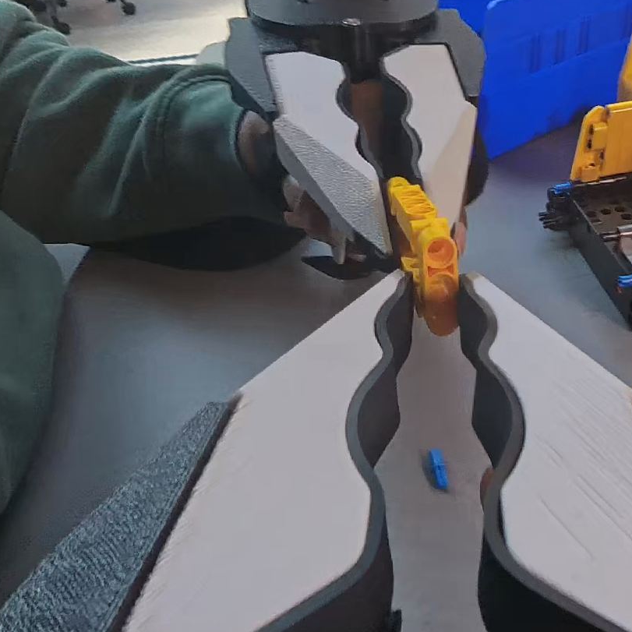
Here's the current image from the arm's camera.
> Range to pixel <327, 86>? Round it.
21cm
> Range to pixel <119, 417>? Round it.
29cm
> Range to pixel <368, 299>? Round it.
12cm
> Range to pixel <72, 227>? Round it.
40cm
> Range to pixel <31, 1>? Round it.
393cm
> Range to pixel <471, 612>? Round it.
19cm
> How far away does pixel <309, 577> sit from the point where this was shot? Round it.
7cm
